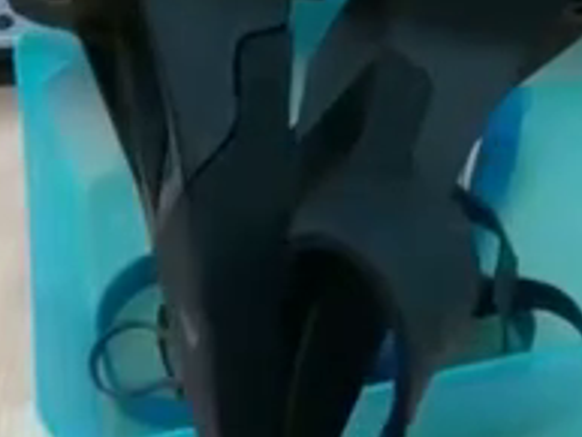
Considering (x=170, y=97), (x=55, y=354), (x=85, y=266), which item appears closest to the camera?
(x=170, y=97)

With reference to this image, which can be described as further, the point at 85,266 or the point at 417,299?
the point at 85,266

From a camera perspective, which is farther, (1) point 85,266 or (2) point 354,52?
(1) point 85,266

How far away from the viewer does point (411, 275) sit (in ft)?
0.343

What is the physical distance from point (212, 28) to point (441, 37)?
26 mm

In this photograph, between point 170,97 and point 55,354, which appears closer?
point 170,97

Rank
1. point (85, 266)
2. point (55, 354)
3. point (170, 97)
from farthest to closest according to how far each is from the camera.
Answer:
point (85, 266), point (55, 354), point (170, 97)

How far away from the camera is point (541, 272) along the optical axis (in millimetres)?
349

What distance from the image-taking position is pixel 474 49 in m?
0.113

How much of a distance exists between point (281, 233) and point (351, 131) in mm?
14

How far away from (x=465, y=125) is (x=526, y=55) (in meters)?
0.011

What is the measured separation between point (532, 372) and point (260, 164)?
17.4cm

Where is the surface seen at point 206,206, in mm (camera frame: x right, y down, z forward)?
(-9, -1, 103)

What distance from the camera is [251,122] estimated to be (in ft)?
0.345

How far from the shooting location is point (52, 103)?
0.392 meters

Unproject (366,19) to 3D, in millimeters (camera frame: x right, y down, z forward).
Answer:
(9, -23, 118)

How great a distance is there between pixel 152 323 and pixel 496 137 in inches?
5.91

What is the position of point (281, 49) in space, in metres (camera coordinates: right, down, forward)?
(-0.001, -0.018, 0.107)

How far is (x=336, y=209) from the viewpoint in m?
0.104

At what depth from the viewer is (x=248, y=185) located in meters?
0.105

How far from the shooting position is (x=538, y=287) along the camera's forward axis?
0.322 m

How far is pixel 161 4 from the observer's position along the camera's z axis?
10.4 centimetres
